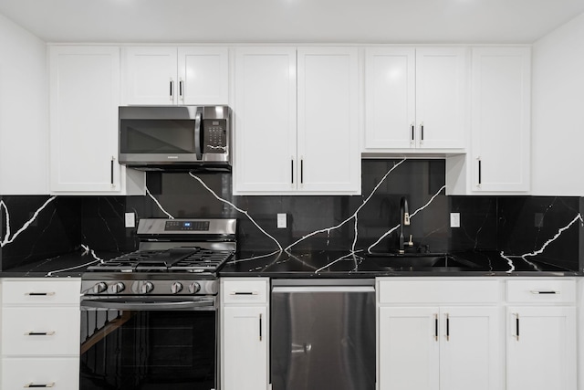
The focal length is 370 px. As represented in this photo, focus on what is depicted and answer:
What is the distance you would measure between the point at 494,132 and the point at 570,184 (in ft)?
1.83

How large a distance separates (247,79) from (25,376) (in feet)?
7.49

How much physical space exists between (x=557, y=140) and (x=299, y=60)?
173 cm

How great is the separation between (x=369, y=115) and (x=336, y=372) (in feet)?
5.38

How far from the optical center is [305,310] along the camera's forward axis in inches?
84.6

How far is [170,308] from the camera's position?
2086 mm

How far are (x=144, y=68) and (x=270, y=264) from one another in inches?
62.0

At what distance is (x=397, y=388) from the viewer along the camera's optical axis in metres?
2.18

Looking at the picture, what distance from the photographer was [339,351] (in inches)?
84.6

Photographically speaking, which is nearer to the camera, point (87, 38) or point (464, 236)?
point (87, 38)

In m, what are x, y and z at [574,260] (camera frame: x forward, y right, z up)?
(2.19, 1.68, -0.39)

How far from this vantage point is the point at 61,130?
251 centimetres

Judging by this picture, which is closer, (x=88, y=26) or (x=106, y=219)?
(x=88, y=26)

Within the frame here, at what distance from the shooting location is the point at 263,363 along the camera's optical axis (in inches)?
84.6

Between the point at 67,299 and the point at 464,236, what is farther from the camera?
the point at 464,236

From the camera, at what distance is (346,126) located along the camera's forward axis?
2.52m

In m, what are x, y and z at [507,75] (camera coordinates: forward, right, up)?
(2.52, 1.48, 0.82)

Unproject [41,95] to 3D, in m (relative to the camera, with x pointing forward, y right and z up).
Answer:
(2.47, -1.69, 0.67)

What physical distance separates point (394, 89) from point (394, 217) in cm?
99

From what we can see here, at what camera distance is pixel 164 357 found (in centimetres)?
210

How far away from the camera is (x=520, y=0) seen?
2.00 meters
